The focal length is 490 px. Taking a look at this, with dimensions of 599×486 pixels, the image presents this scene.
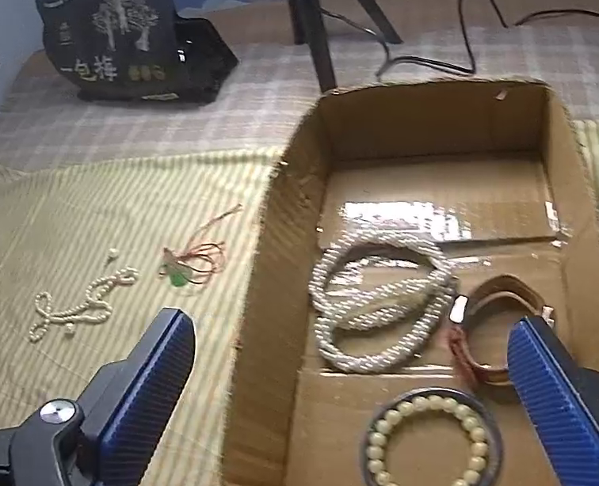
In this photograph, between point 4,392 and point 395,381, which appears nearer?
point 395,381

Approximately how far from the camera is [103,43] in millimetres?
466

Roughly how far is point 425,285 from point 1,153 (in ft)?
1.858

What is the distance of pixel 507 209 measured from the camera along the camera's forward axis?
0.960 feet

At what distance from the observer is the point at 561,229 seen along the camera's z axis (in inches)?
10.48

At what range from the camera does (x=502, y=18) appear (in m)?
0.418

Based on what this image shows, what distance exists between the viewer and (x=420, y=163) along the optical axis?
1.102 feet

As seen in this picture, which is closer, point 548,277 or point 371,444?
point 371,444

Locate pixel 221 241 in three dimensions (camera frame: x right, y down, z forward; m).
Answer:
(-0.058, 0.000, 0.361)

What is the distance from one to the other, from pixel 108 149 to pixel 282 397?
1.110 ft

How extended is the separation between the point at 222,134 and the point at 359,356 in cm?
25.1

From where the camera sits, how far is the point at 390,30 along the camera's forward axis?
1.453 ft

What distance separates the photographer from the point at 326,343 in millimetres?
276

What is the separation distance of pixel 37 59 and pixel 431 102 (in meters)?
0.659

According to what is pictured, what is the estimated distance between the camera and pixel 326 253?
1.021 ft

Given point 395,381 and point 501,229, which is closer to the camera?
point 395,381

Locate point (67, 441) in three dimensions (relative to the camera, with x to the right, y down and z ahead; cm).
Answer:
(-4.1, 3.6, 7.5)

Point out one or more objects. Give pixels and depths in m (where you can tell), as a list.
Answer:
- coiled pearl necklace (383, 302)
- green pendant (192, 259): 0.360 m
- black printed bag (129, 45): 0.449 m
- dark ring (432, 449)
- shallow cardboard box (589, 235): 0.221 m
- loose pearl strand (82, 306)
